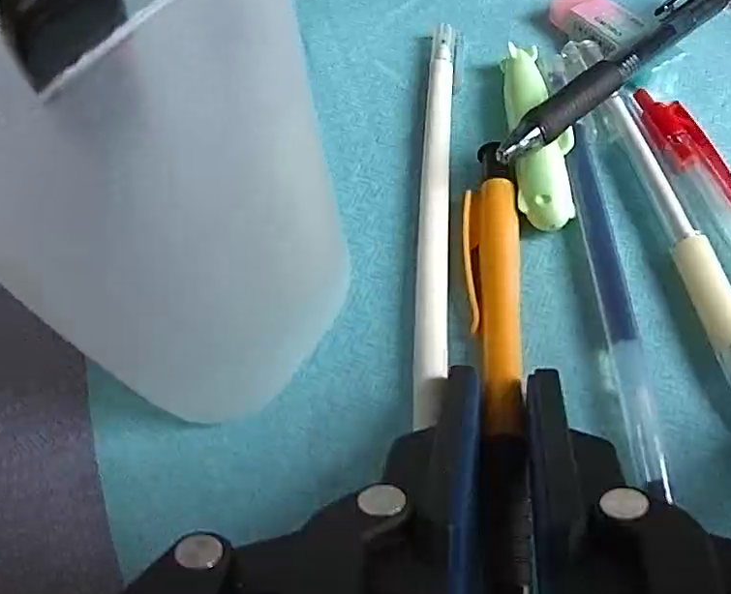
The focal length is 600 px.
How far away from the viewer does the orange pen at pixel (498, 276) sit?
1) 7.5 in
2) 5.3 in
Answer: 2)
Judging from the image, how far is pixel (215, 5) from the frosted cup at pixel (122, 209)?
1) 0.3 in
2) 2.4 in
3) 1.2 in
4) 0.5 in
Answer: 3)
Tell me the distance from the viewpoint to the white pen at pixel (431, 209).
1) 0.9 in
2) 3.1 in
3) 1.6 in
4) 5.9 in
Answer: 4)
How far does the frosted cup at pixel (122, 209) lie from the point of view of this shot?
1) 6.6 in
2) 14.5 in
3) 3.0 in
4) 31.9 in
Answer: 3)
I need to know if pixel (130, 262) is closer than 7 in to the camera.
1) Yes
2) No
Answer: 1)
